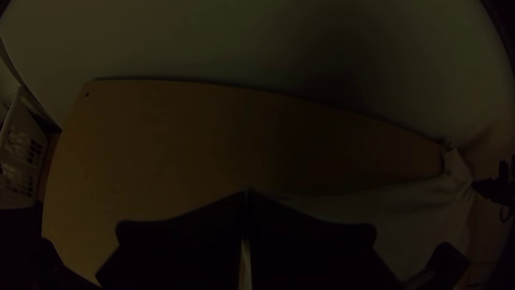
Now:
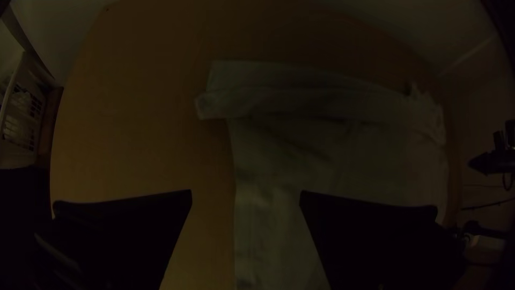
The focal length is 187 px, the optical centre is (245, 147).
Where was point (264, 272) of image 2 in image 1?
out of view
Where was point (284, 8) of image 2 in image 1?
[360, 145]
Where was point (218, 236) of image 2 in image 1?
out of view
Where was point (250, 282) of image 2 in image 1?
out of view
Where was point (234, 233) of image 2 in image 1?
out of view
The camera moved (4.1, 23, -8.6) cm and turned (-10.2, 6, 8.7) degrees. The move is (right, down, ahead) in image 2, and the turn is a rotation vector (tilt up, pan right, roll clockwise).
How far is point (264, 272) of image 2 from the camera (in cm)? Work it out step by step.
In image 1: out of view, so can't triangulate
Depth ≈ 18.2 cm
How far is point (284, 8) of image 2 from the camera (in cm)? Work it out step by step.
In image 1: (360, 145)
Lens distortion: too large to triangulate
Depth ≈ 30.2 cm
